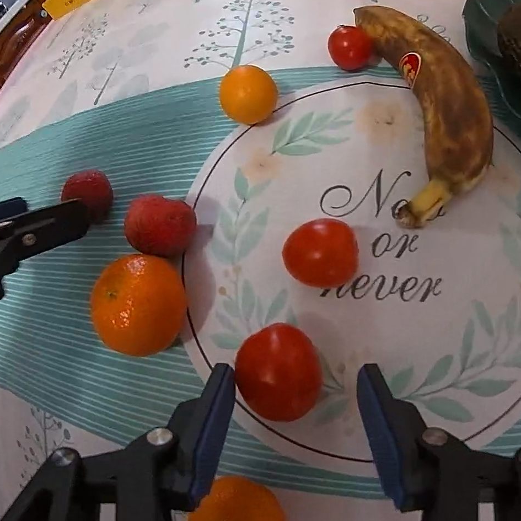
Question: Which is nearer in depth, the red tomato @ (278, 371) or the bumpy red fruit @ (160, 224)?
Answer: That would be the red tomato.

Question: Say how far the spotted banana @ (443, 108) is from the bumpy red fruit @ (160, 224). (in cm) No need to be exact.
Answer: Looks like 14 cm.

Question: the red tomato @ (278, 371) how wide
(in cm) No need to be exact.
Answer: Around 3 cm, I'd say.

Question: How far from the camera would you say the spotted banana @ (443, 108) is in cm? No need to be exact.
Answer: Maybe 13 cm.

